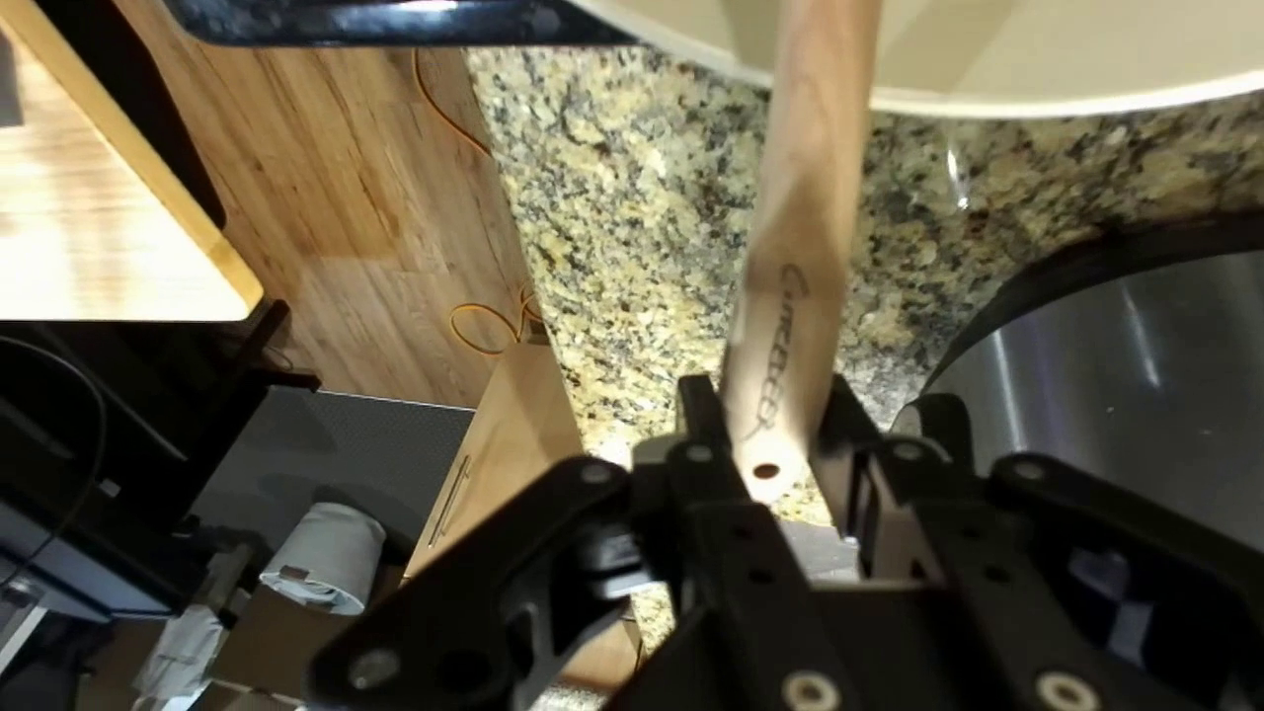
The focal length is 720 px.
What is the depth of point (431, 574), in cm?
9.6
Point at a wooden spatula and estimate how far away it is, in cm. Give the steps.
Location: (783, 332)
Edges: (750, 239), (850, 255)
Span in pixels = sqrt((850 - 750)**2 + (255 - 239)**2) = 101 px
True span ~ 1.9 cm
Depth = focal length * true span / span in pixels = 720 * 1.9 / 101 = 13.5 cm
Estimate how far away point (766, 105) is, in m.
0.283
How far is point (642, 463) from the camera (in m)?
0.134
